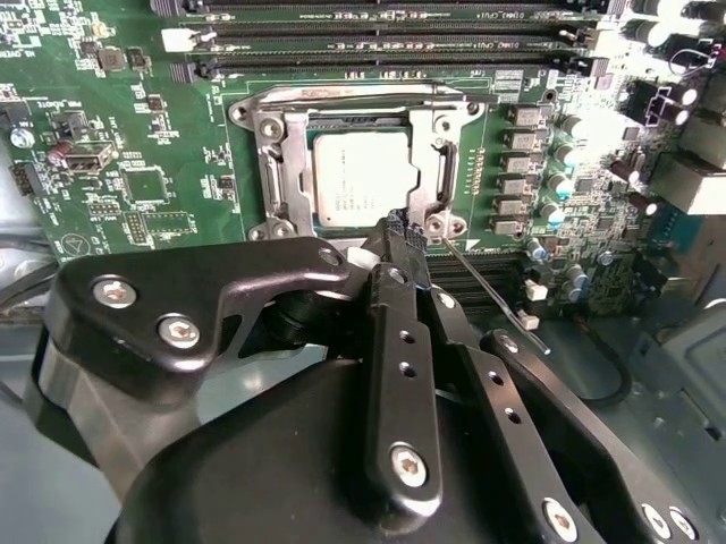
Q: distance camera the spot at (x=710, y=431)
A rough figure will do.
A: 0.18m
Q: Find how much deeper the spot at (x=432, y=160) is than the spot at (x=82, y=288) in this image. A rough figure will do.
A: 0.12m
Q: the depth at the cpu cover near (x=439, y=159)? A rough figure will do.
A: 0.19m
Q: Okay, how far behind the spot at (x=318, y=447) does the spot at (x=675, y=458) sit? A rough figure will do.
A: 0.12m
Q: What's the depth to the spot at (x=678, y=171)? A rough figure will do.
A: 0.19m
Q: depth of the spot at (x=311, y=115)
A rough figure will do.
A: 0.18m
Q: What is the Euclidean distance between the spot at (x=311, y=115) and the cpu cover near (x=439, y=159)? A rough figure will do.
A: 0.06m
